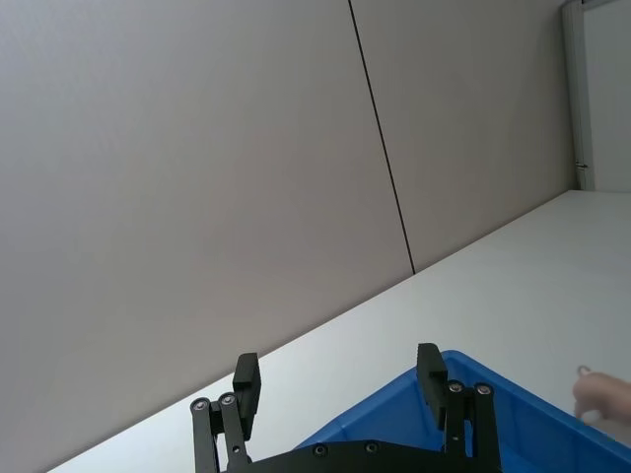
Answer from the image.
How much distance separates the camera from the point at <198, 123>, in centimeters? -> ~47.0 cm
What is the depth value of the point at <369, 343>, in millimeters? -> ~509 mm
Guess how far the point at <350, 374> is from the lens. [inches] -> ~18.1 in
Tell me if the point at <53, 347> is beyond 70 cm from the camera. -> No
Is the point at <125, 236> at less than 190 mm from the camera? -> No
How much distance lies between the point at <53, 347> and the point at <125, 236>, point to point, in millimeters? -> ~142 mm
